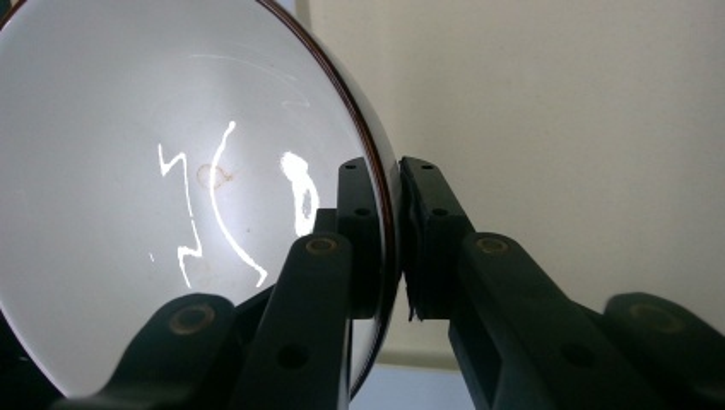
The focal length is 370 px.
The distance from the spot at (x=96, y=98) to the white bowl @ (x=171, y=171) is 3.8 cm.
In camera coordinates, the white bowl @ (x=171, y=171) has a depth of 15.9 cm.
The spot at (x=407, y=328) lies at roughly 27.1 cm from the camera.
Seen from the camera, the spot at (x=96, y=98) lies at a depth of 14.0 cm.
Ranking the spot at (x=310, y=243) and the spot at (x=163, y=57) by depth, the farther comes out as the spot at (x=163, y=57).
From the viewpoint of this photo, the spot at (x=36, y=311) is 16.0 cm away.
